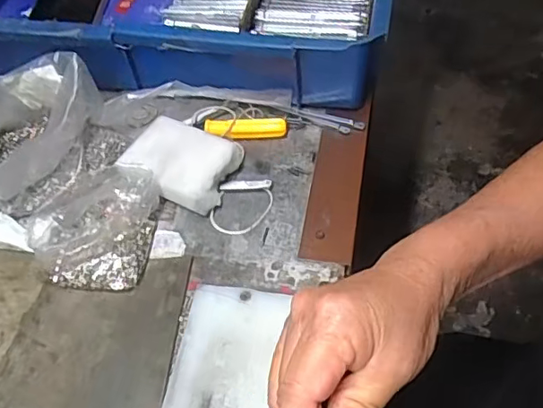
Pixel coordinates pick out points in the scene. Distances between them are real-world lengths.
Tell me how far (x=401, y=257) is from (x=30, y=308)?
0.258 meters

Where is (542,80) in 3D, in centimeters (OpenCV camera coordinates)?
(66.1, -30.2, 128.9)

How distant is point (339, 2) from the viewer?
47.0cm

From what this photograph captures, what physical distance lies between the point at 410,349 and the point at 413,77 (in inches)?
50.01

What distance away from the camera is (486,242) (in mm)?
289

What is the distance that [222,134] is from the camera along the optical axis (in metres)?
0.463

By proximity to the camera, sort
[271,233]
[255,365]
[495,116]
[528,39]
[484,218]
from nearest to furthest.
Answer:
[484,218], [255,365], [271,233], [495,116], [528,39]

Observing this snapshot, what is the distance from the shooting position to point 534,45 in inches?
57.15

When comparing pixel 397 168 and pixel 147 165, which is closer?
pixel 147 165

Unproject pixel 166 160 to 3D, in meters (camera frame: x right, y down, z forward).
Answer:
(-0.081, -0.033, 0.429)

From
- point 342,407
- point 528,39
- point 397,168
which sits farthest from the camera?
point 528,39

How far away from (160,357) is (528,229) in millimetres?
238

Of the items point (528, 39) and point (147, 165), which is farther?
point (528, 39)

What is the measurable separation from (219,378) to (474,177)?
1019 mm

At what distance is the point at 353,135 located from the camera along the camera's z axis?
0.459 meters

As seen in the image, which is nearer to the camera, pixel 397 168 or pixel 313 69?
pixel 313 69

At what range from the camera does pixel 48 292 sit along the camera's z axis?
39.0 cm

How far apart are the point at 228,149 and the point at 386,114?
0.975m

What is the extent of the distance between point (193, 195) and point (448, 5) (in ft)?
4.555

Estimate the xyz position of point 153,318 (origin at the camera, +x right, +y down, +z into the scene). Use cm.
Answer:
(-7.8, 7.7, 37.1)

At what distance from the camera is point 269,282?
1.260 ft

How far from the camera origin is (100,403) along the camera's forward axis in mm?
341

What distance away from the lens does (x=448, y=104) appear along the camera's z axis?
1367 mm
